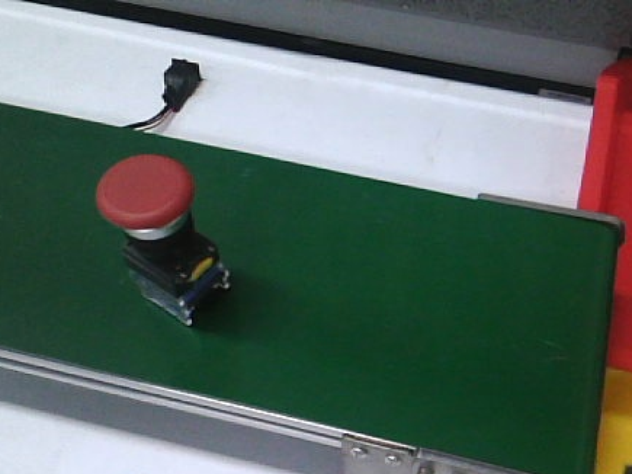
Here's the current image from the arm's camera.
Q1. open gripper how much for the red button @ (147, 189)? A rough figure will do.
A1. 4 cm.

Q2. Report the depth value at the red button @ (147, 189). A rough figure will do.
A2. 30 cm.

